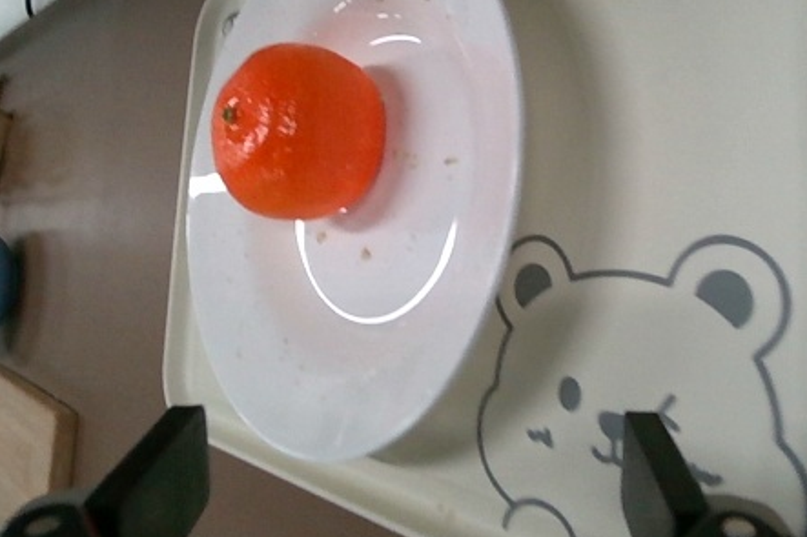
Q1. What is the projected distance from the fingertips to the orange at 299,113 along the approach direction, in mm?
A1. 116 mm

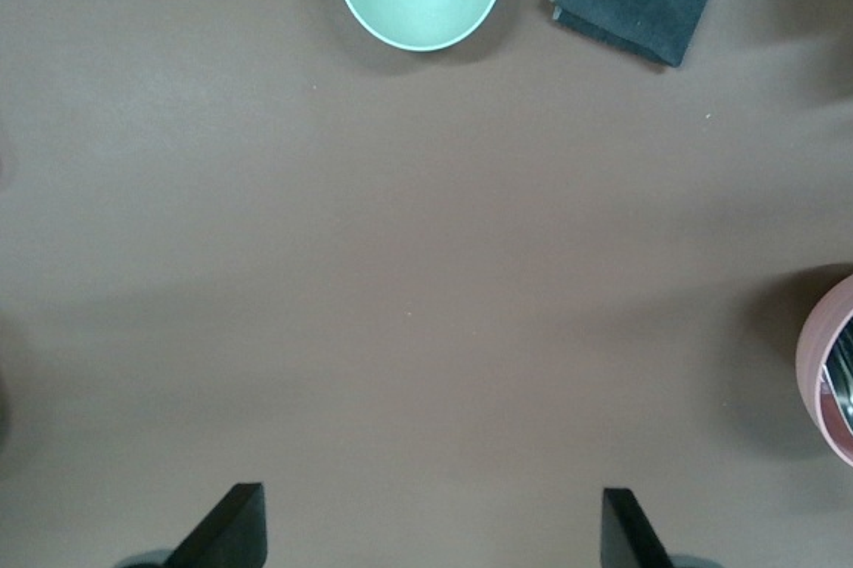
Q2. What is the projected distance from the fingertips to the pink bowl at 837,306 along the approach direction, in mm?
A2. 307 mm

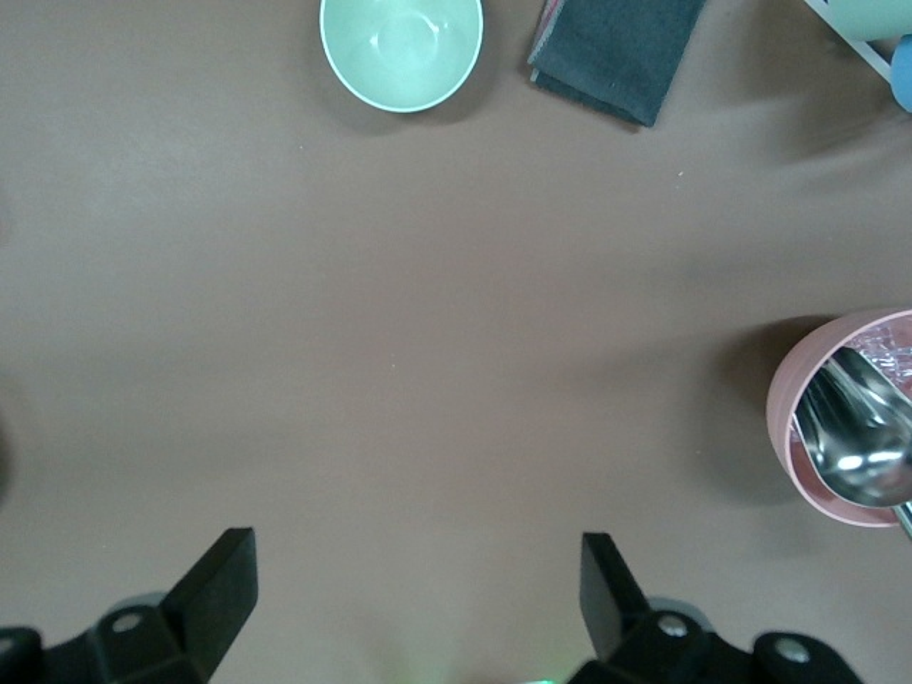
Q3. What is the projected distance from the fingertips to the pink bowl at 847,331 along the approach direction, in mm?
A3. 286 mm

